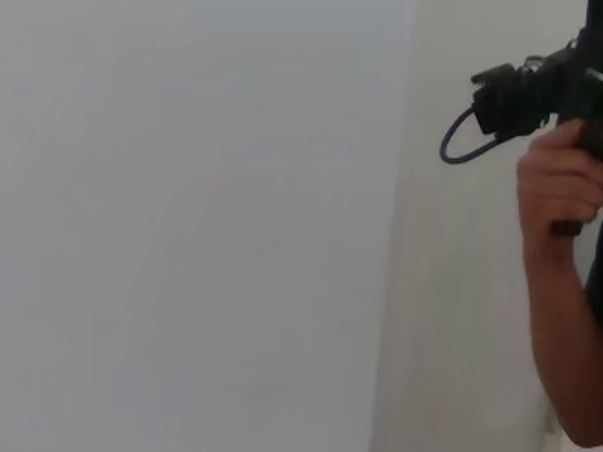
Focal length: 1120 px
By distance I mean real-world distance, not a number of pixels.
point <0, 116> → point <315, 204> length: 9.0 inches.
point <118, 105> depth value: 31.1 inches.
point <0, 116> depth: 30.6 inches.
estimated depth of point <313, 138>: 31.7 inches.
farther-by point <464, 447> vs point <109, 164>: 36.0 inches.
